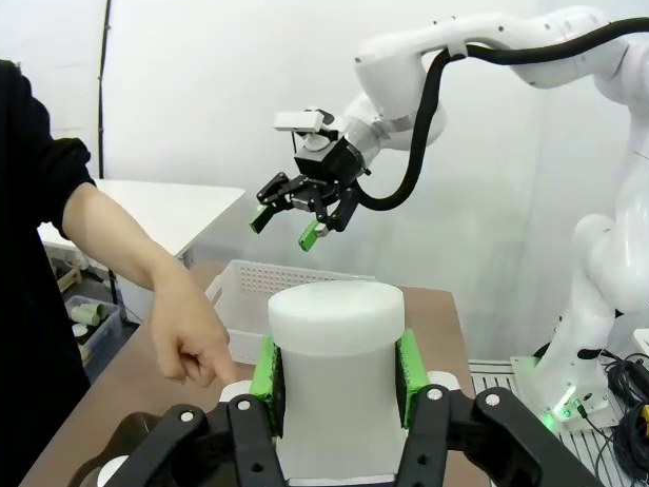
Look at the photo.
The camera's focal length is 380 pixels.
Q: How much further from the camera does the surface at column 126, row 193 appear to be than the held flask at column 337, row 346 in cm? Roughly is fine. Answer in a sentence.
A: The gap is 119 centimeters.
Q: Is the surface at column 55, row 158 nearer to the camera than the surface at column 202, row 15, or the other way round? Answer in a sentence.
A: It's the surface at column 55, row 158.
Q: Which lies at the greater depth: the surface at column 483, row 234 or the surface at column 157, row 220? Answer in a sentence.
A: The farther one is the surface at column 483, row 234.
Q: what is distance of the surface at column 190, row 202 to the camera
Answer in cm. Roughly is fine. Tell me briefly.
A: 124 centimeters, roughly.
Q: Checking: how far is the surface at column 548, row 413 from my camera right now in cm? Roughly is fine. Answer in a sentence.
A: It's 66 centimeters away.
Q: What's the distance between the held flask at column 337, row 346 and the surface at column 157, row 220 in cm? Roughly is fine. Answer in a sentence.
A: It comes to 110 centimeters.
Q: If I drew a straight line from the surface at column 55, row 158 to the surface at column 483, row 234, how long would it be in cm? Roughly is fine. Tell me briefly.
A: About 145 centimeters apart.
